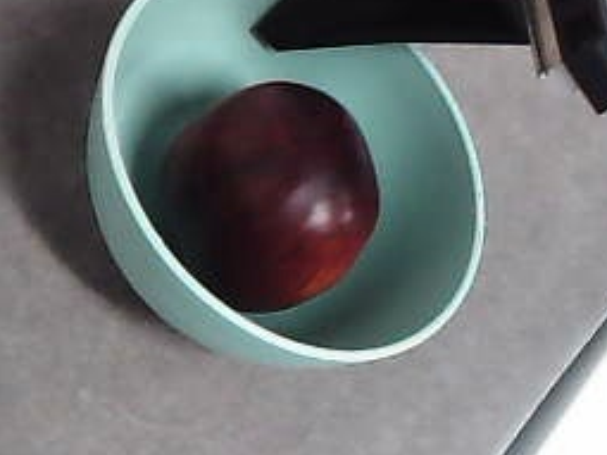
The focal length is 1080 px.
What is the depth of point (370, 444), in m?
0.353
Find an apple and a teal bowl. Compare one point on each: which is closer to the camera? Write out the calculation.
Apple: pixel (272, 191), depth ~ 28.7 cm
Teal bowl: pixel (182, 53), depth ~ 32.5 cm
Comparison: 28.7 < 32.5
Closer: apple
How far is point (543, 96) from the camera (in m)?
0.430
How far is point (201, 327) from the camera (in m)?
0.292
